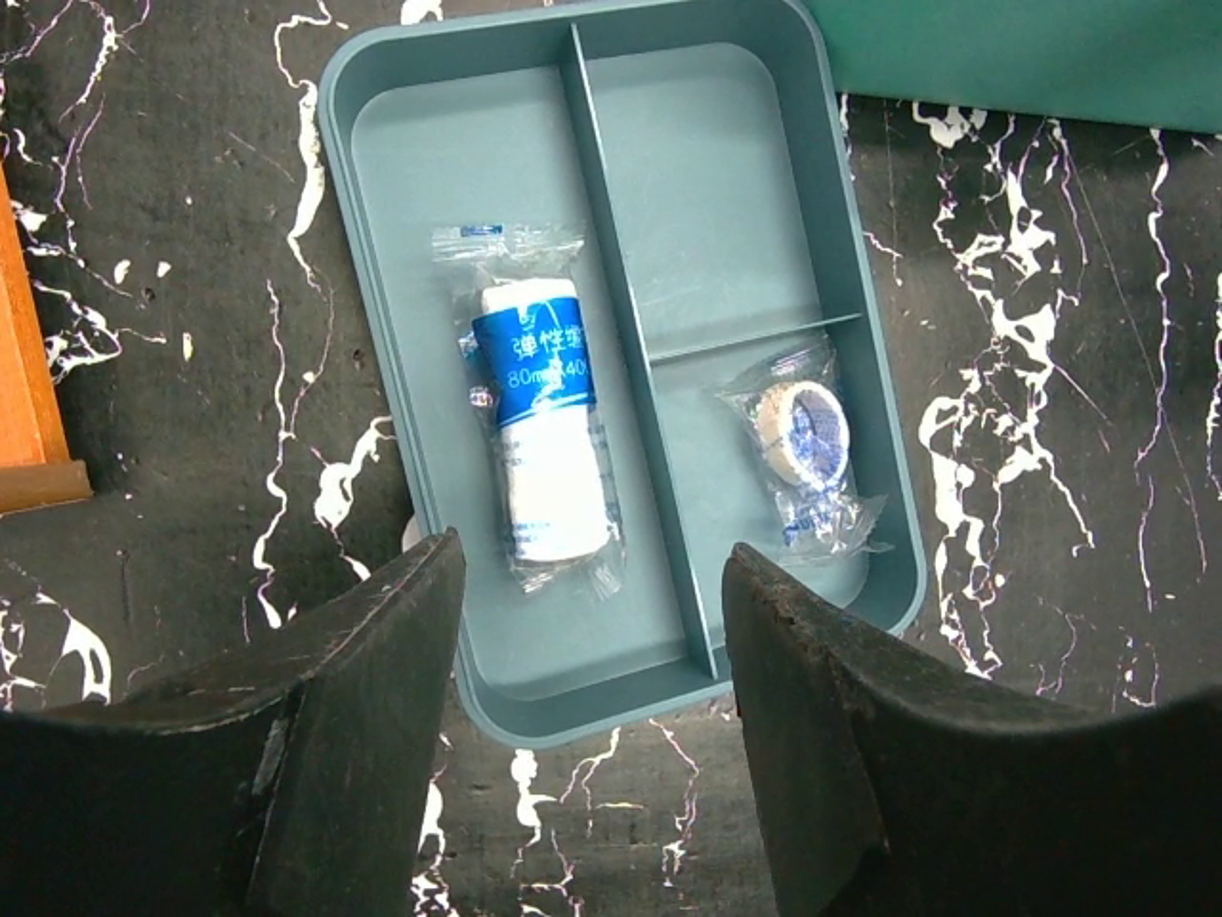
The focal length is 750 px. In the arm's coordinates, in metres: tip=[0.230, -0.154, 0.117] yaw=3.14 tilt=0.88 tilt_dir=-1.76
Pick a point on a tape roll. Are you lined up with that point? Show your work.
Tape roll: pixel (799, 419)
Spot straight below the gripper: (539, 524)
Offset right in the image ≈ 0.087 m
Offset up in the image ≈ 0.032 m
Image right, in the arm's axes = (cos(yaw), sin(yaw)) = (cos(3.14), sin(3.14)) = (-1.000, 0.002)
Image up, in the arm's axes = (-sin(yaw), cos(yaw)) = (-0.002, -1.000)
Move = offset right × image right + offset up × image up = 0.087 × (-1.000, 0.002) + 0.032 × (-0.002, -1.000) = (-0.087, -0.032) m
New position = tip + move = (0.230, -0.154) + (-0.087, -0.032) = (0.143, -0.186) m
Length of the move = √((-0.087)² + (-0.032)²) = 0.093 m
Lined up (within 0.02 m)? 0.093 ≥ 0.02, so no
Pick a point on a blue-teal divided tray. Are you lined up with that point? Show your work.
Blue-teal divided tray: pixel (673, 125)
Spot straight below the gripper: (539, 524)
Offset right in the image ≈ 0.048 m
Offset up in the image ≈ 0.132 m
Image right, in the arm's axes = (cos(yaw), sin(yaw)) = (cos(3.14), sin(3.14)) = (-1.000, 0.002)
Image up, in the arm's axes = (-sin(yaw), cos(yaw)) = (-0.002, -1.000)
Move = offset right × image right + offset up × image up = 0.048 × (-1.000, 0.002) + 0.132 × (-0.002, -1.000) = (-0.048, -0.132) m
New position = tip + move = (0.230, -0.154) + (-0.048, -0.132) = (0.182, -0.286) m
Length of the move = √((-0.048)² + (-0.132)²) = 0.140 m
Lined up (within 0.02 m)? 0.140 ≥ 0.02, so no
